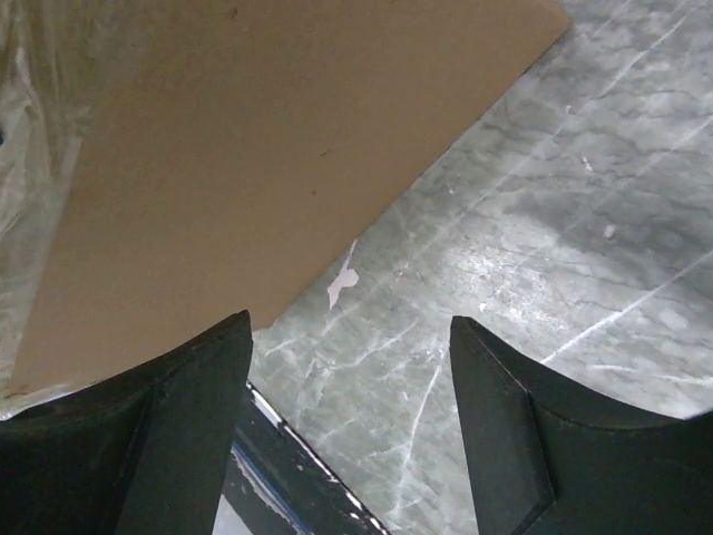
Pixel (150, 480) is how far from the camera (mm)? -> Roughly 82 mm from the viewpoint.
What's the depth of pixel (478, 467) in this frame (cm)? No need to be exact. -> Pixel (478, 467) sits about 11 cm away.
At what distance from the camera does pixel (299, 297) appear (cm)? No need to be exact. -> I'd say 32 cm.
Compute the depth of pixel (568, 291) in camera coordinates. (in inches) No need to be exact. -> Roughly 8 in from the viewpoint.
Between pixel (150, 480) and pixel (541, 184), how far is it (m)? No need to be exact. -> It's about 0.19 m.
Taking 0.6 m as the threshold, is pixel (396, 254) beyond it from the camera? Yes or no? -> no
